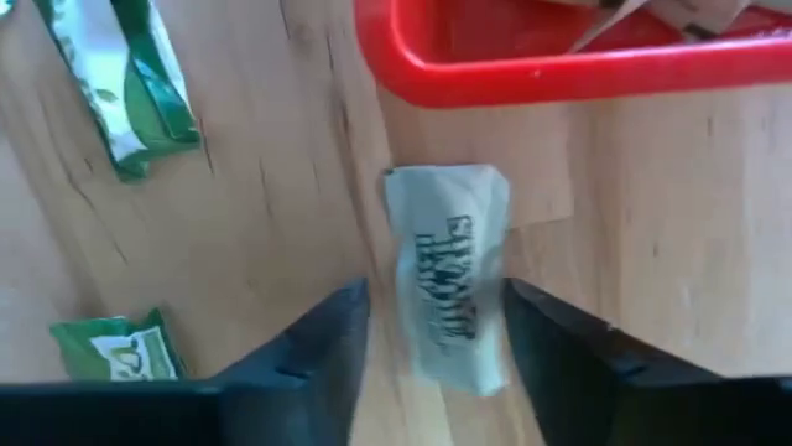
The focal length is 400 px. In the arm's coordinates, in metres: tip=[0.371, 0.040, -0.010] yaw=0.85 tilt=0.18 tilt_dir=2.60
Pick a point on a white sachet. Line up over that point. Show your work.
White sachet: at (448, 275)
Where the gripper would land: (440, 293)
Error right in the image ≈ 0.002 m
Error up in the image ≈ 0.007 m
Image right, in the arm's axes = (cos(yaw), sin(yaw)) = (cos(0.85), sin(0.85)) = (0.660, 0.751)
Image up, in the arm's axes = (-sin(yaw), cos(yaw)) = (-0.751, 0.660)
Move = error right × image right + error up × image up = 0.002 × (0.660, 0.751) + 0.007 × (-0.751, 0.660) = (-0.004, 0.006) m
Target = tip + move = (0.371, 0.040) + (-0.004, 0.006) = (0.367, 0.046) m
Length of the move = √((-0.004)² + 0.006²) = 0.007 m
Lined up to begin with (within 0.02 m)? 0.007 < 0.02, so yes
